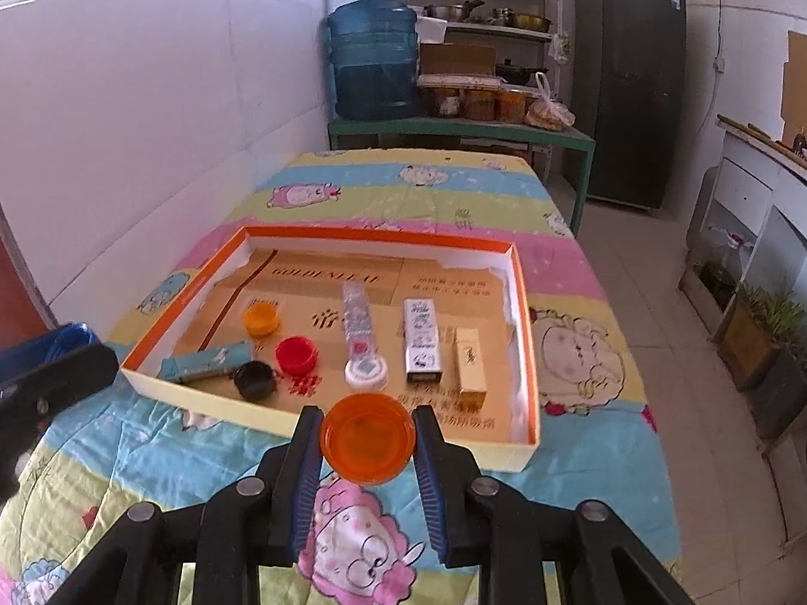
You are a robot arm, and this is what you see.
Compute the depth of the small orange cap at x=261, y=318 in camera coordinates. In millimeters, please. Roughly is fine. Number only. 304
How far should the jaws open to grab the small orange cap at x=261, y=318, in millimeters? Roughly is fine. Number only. 32
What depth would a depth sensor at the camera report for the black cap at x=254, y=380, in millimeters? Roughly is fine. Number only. 259
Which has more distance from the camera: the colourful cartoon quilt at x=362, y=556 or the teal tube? teal tube
